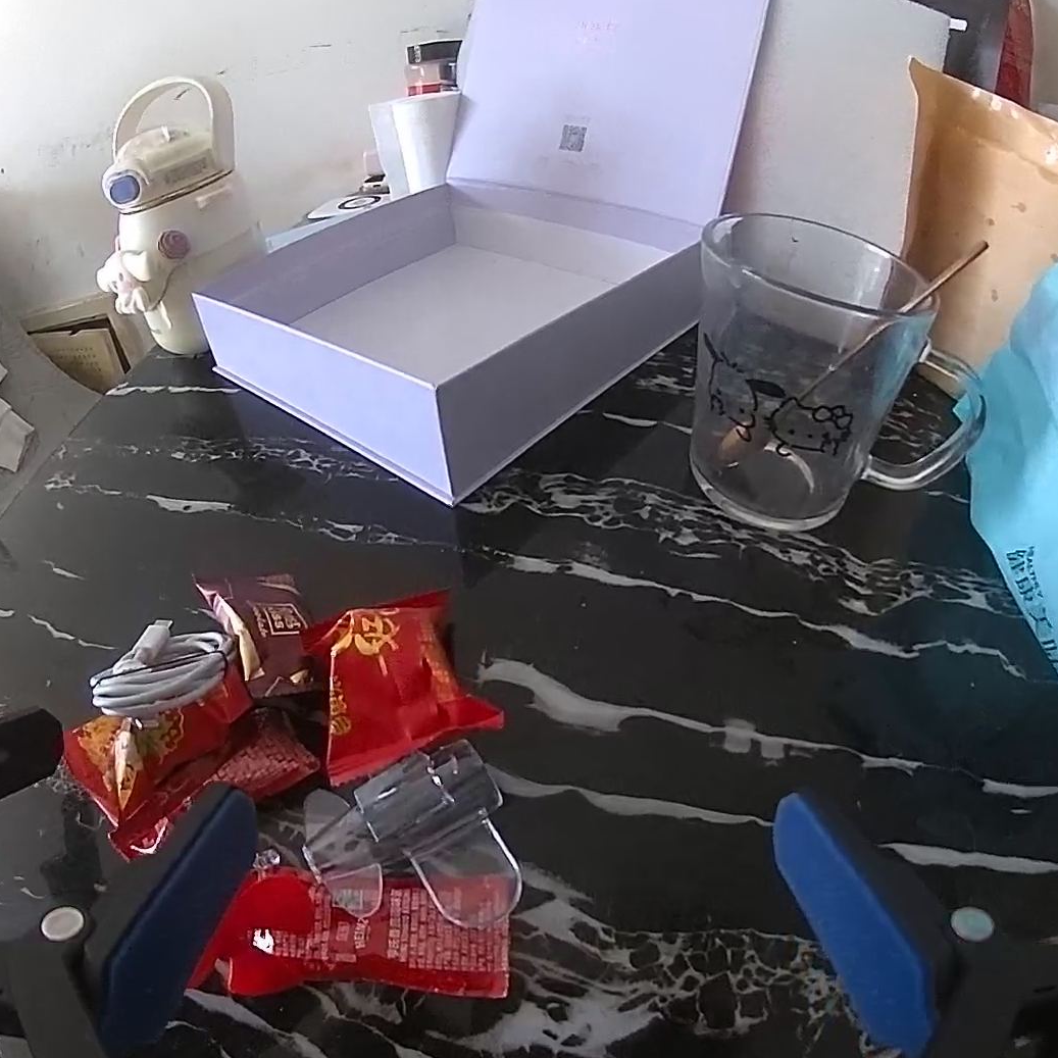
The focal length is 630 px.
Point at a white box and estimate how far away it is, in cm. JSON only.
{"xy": [447, 324], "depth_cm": 35.2}
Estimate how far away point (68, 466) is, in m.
0.310
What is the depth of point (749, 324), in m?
0.175
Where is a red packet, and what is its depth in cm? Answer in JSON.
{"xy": [396, 693], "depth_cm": 17.5}
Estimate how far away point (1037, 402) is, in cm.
17.6
